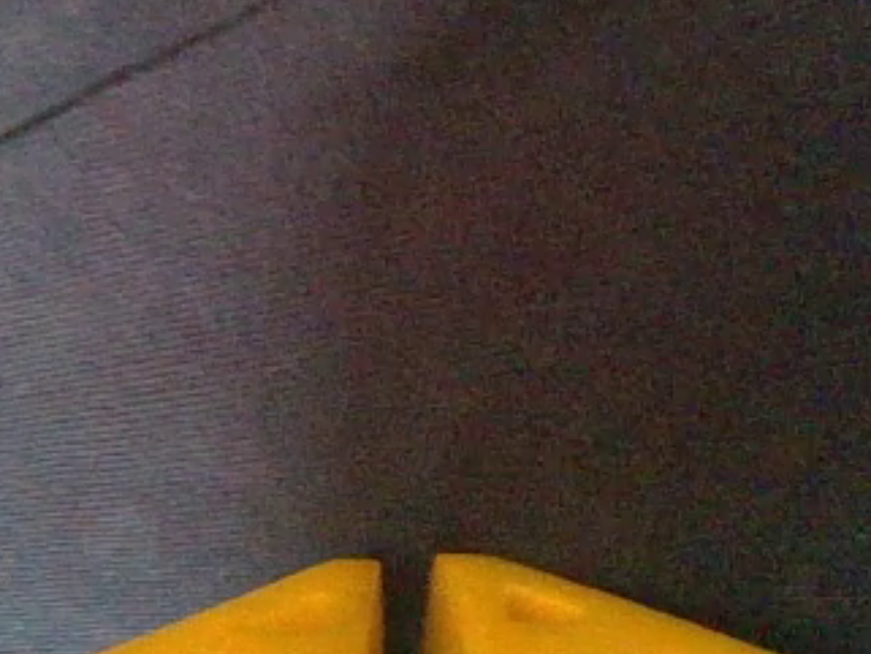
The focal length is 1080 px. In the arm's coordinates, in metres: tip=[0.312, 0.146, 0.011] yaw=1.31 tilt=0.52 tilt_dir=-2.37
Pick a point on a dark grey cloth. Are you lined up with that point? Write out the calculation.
Dark grey cloth: pixel (709, 218)
Going straight down, the gripper lands at: (417, 611)
Offset right in the picture ≈ 0.023 m
Offset up in the picture ≈ 0.037 m
Picture right, in the arm's axes = (cos(yaw), sin(yaw)) = (cos(1.31), sin(1.31)) = (0.258, 0.966)
Picture up, in the arm's axes = (-sin(yaw), cos(yaw)) = (-0.966, 0.258)
Move = offset right · picture right + offset up · picture up = 0.023 · (0.258, 0.966) + 0.037 · (-0.966, 0.258) = (-0.030, 0.032) m
Goal = tip + move = (0.312, 0.146) + (-0.030, 0.032) = (0.282, 0.178) m
Length of the move = √((-0.030)² + 0.032²) = 0.044 m
Lined up (within 0.02 m)? 0.044 ≥ 0.02, so no
